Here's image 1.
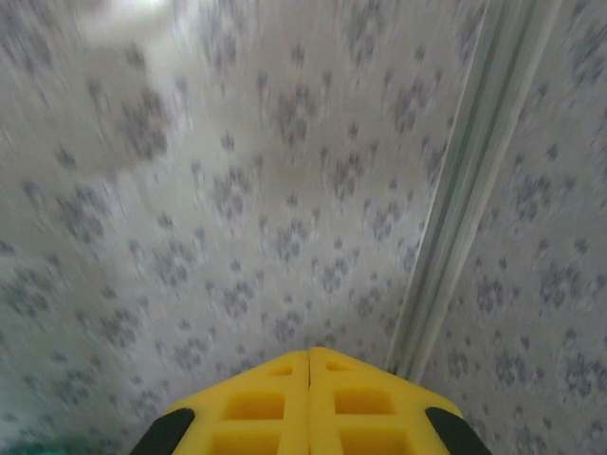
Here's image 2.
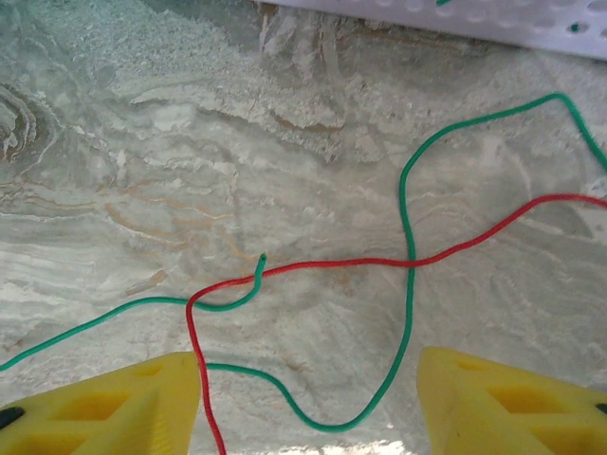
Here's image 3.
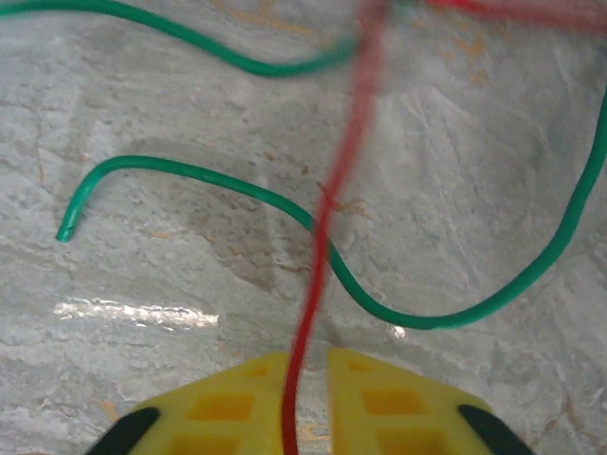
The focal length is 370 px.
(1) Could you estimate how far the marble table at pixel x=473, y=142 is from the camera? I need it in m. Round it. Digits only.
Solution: 0.09
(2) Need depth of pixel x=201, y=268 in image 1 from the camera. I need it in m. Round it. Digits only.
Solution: 0.36
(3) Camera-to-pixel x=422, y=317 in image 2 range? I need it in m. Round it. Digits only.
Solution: 0.18
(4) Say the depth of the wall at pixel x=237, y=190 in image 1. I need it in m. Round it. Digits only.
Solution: 0.33
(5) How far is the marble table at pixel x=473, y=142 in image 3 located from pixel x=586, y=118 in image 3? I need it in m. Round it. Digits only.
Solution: 0.03
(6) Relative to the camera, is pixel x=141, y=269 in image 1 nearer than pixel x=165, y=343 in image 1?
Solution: yes
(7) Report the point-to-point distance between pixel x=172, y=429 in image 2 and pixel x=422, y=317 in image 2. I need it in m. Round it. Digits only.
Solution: 0.14
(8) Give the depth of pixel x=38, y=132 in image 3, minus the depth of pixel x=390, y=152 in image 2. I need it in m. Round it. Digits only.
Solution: -0.10
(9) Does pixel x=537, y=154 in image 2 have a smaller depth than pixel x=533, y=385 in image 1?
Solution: yes
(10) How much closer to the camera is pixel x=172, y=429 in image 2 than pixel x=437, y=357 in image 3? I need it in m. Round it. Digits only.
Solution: 0.03
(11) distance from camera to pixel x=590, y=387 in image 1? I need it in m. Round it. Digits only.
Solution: 0.34
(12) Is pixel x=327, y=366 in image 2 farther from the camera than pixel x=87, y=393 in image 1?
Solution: no
